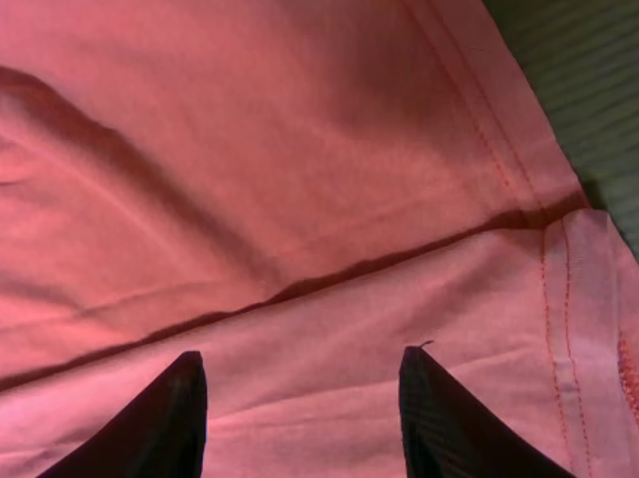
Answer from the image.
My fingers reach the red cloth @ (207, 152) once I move 3.3 cm left, 2.0 cm up and 9.2 cm forward.
